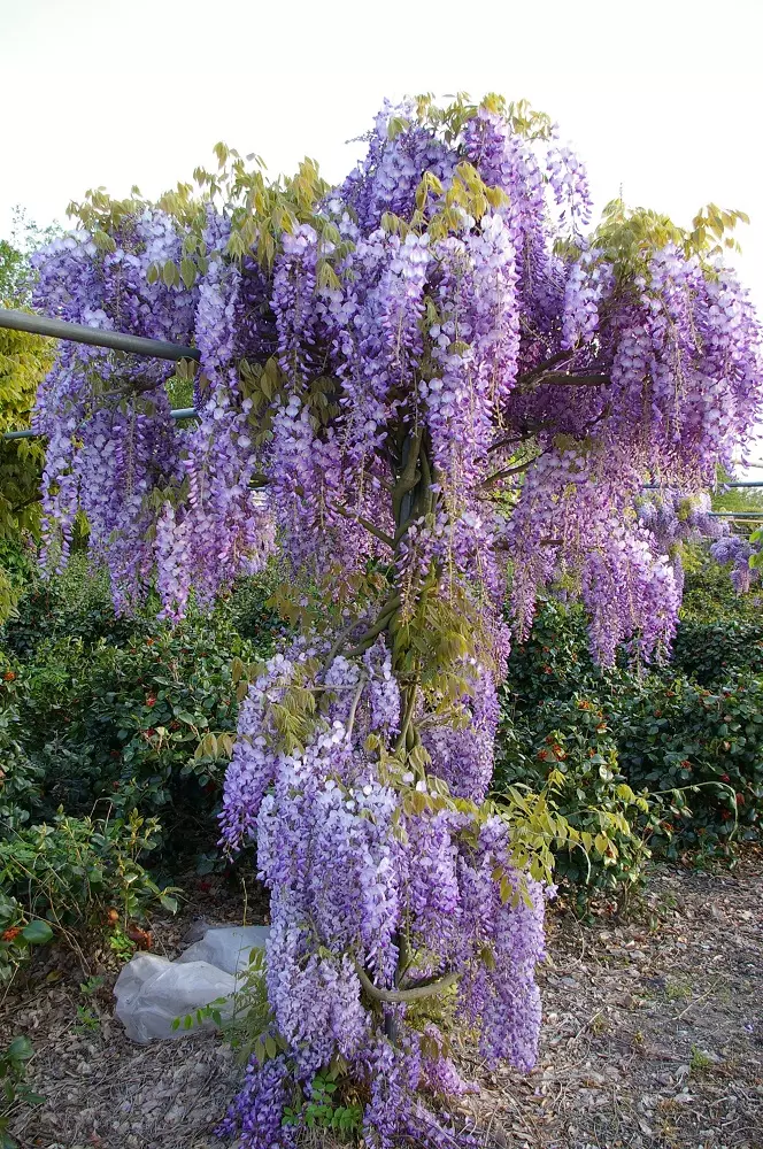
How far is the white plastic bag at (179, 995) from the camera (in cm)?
265.0
